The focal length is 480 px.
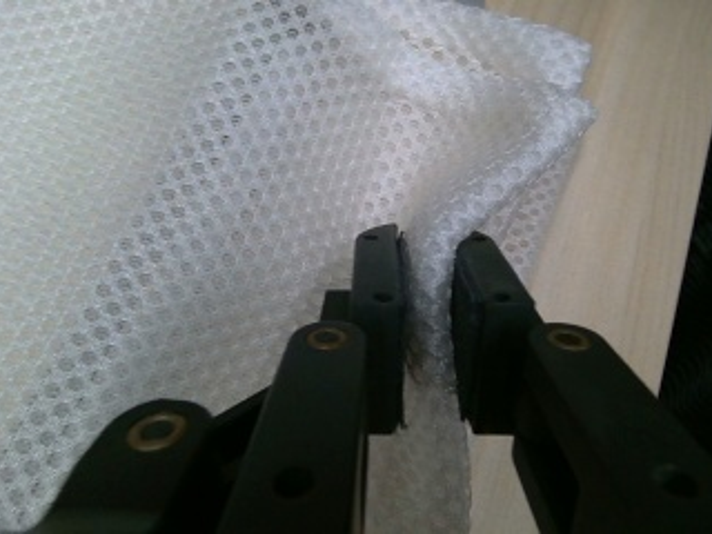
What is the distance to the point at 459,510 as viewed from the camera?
3.63 inches

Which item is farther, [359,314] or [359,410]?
[359,314]

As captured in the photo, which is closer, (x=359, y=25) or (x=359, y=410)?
(x=359, y=410)

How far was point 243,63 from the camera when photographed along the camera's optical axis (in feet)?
0.397

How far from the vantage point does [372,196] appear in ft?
0.388

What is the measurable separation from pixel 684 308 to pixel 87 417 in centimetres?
18.3

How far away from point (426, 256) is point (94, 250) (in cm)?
8.2

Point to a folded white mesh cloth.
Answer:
[194,167]

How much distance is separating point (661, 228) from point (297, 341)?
123mm

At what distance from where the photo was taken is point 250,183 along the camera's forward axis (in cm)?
12.7

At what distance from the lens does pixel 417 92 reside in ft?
0.405

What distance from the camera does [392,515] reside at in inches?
3.80

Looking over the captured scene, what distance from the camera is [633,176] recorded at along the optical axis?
14.2 cm

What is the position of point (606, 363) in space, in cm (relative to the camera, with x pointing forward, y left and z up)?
(6.5, -3.5, -1.4)

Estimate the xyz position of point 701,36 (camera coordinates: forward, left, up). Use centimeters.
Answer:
(15.5, -11.7, 7.8)

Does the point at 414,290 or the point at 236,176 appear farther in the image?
the point at 236,176

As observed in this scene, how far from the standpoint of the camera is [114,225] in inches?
4.85

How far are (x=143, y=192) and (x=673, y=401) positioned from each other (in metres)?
0.172
